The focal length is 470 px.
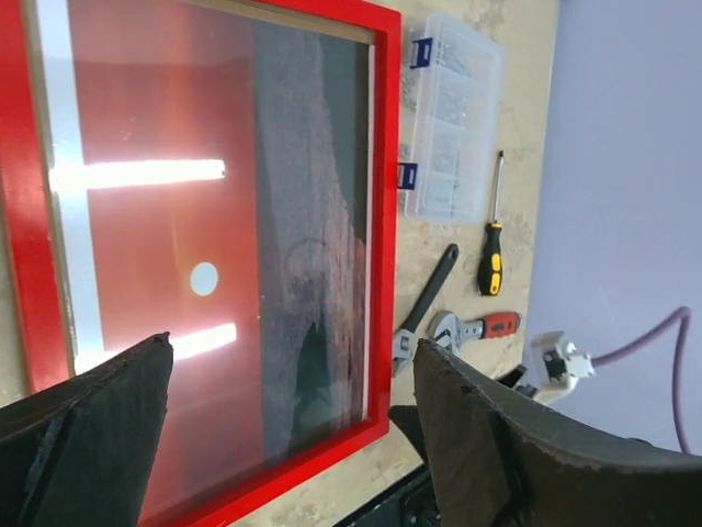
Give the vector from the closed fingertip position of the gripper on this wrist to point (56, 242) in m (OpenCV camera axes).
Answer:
(-0.167, -0.039, 0.136)

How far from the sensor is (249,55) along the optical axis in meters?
0.36

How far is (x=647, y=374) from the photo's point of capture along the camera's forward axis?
766mm

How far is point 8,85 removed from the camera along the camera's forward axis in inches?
9.81

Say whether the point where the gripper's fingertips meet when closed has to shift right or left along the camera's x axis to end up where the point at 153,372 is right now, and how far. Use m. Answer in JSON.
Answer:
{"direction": "left", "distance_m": 0.035}

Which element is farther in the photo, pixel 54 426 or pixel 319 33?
pixel 319 33

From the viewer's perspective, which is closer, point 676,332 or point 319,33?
point 319,33

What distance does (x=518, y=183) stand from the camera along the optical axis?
71.2cm

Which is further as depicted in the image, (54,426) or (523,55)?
(523,55)

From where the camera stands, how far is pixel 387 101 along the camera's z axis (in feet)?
1.52

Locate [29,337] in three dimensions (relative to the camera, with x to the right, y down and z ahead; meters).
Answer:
(-0.200, 0.046, 0.276)

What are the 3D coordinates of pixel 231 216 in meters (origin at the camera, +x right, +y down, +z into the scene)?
(-0.096, -0.037, 0.372)

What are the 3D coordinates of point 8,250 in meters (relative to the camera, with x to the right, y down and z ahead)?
(-0.205, -0.008, 0.266)

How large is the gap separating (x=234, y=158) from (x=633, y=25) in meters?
0.67

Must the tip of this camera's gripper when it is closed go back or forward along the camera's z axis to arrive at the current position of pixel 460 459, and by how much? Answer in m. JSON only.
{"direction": "back", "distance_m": 0.045}

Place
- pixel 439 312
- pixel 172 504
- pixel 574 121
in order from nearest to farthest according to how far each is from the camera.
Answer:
pixel 172 504 < pixel 439 312 < pixel 574 121

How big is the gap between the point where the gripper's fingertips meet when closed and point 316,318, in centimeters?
31.3

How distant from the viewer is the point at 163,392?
0.13 meters

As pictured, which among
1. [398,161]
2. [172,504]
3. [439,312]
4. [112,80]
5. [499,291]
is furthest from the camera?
[499,291]

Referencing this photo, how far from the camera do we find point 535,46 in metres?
0.68

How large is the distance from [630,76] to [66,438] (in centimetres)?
85.5

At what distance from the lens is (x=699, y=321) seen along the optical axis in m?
0.71

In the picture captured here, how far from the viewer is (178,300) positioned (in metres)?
0.35

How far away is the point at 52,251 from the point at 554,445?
0.30 meters

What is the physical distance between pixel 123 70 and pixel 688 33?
0.74 m

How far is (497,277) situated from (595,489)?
2.046 ft

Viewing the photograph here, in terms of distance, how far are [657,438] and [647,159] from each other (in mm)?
435
